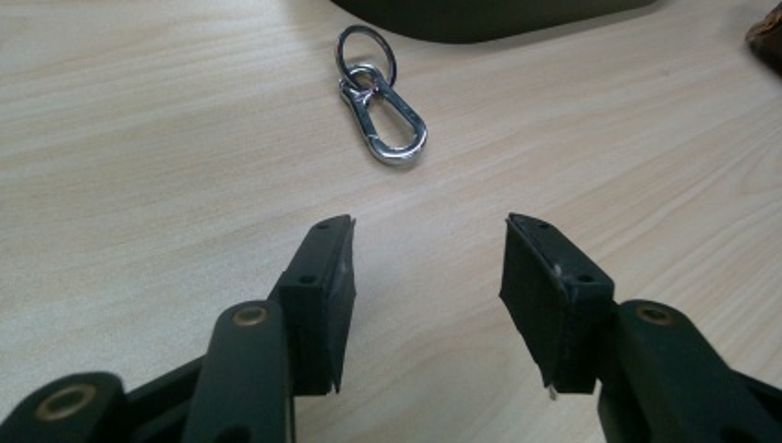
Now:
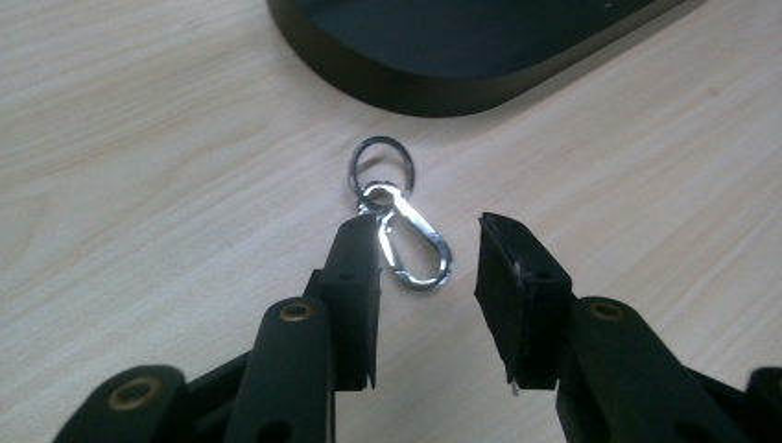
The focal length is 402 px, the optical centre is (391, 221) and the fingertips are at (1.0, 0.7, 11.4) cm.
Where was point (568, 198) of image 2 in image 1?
[539, 122]
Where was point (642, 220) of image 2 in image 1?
[606, 153]
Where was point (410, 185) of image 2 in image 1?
[391, 79]
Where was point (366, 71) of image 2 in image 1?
out of view
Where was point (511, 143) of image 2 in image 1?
[488, 71]
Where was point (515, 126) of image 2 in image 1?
[492, 60]
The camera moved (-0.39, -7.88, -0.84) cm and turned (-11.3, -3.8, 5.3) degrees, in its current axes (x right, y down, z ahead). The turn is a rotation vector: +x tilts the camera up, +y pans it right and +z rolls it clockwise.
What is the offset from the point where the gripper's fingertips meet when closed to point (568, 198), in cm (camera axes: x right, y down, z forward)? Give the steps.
In image 1: (539, 122)
Lens distortion: small
Without the rotation = (539, 122) rotated by (11.3, 3.8, -5.3) degrees = (568, 12)
Parallax in y = 12 - 198 = -186 px
Pixels from centre = 12 - 221 = -209 px
Depth = (focal length · move down - pixels from centre · move ahead) / parallax = (402 · (-7.88) - (-209) · (-0.84)) / (-186) = (-3167.76 - 175.56) / (-186) = -3343.32 / (-186) = 18.0 cm
Right of the camera = (x - centre x) · depth / focal length = (568 - 391) · 18.0 / 402 = 7.9 cm
Down from the camera = (y - centre y) · depth / focal length = (198 - 221) · 18.0 / 402 = -1.0 cm
From the fingertips = (right, down, depth) - fingertips = (7.9, -1.0, 18.0) - (1.0, 0.7, 11.4) = (6.9, -1.7, 6.6) cm
Between the fingers? no
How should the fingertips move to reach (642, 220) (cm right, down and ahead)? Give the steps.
In image 1: (606, 153)
Lens distortion: small
Without the rotation = (606, 153) rotated by (11.3, 3.8, -5.3) degrees = (645, 39)
Parallax in y = 39 - 220 = -181 px
Pixels from centre = 39 - 221 = -182 px
Depth = (focal length · move down - pixels from centre · move ahead) / parallax = (402 · (-7.88) - (-182) · (-0.84)) / (-181) = (-3167.76 - 152.88) / (-181) = -3320.64 / (-181) = 18.3 cm
Right of the camera ≈ 11.6 cm
Down from the camera ≈ -0.1 cm
From the fingertips = (right, down, depth) - fingertips = (11.6, -0.1, 18.3) - (1.0, 0.7, 11.4) = (10.6, -0.8, 6.9) cm
Between the fingers? no
